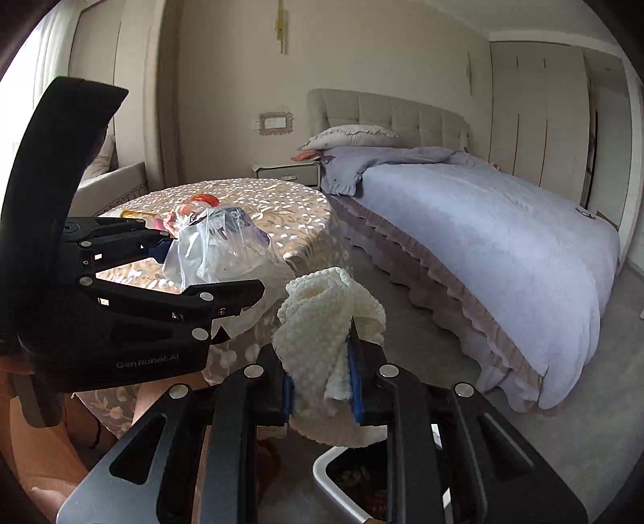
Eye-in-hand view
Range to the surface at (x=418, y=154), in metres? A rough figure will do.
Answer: 1.58 metres
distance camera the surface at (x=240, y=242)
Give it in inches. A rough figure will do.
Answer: 6 inches
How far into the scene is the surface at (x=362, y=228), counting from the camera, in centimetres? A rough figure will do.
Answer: 135 centimetres
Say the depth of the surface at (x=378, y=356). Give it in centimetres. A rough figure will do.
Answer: 9 centimetres
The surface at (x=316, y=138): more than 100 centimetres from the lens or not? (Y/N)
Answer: Y
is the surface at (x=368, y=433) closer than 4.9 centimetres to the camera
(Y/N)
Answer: N
